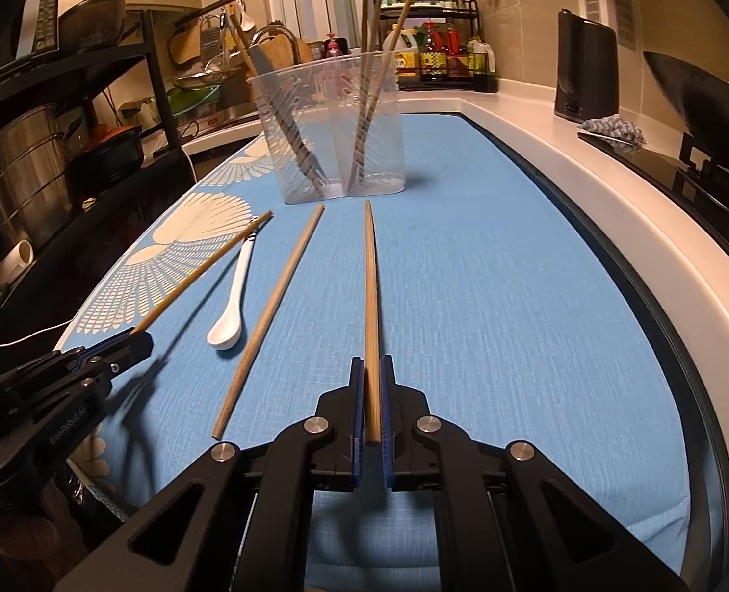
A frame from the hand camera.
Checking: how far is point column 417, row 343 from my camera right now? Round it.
Approximately 0.16m.
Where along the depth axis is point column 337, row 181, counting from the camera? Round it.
Approximately 0.31m.
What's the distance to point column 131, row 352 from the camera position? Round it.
Approximately 0.13m.
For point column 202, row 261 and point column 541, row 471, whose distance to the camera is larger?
Point column 202, row 261.
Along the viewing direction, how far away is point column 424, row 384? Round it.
Approximately 0.14m.
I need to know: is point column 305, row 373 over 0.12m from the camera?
Yes.
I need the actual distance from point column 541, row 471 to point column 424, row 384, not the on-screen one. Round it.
Approximately 0.09m.
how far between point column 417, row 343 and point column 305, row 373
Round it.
Approximately 0.06m.
